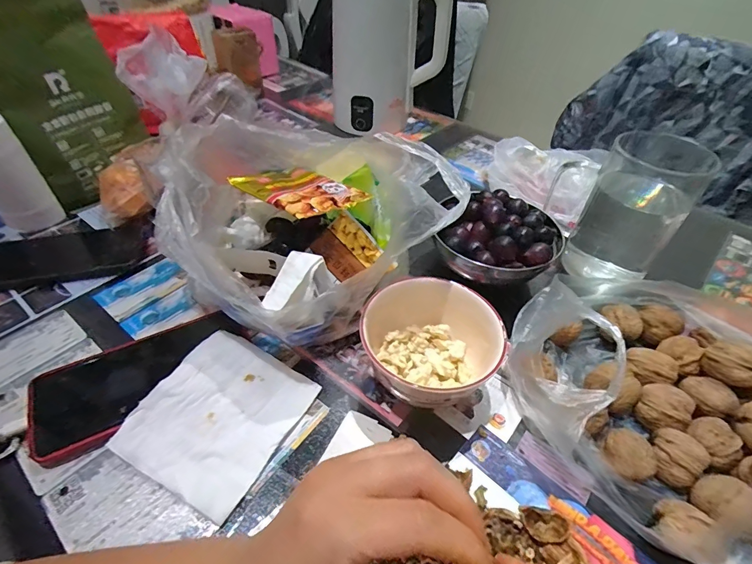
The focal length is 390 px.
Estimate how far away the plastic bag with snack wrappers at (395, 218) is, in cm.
37.8
